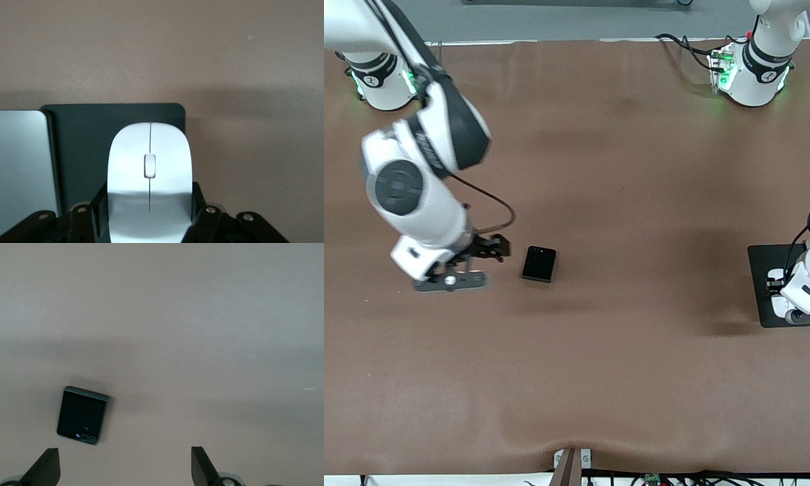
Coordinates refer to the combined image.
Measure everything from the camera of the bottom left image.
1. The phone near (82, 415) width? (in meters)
Probably around 0.072 m.
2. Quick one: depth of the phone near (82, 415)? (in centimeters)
It's roughly 35.5 cm from the lens.
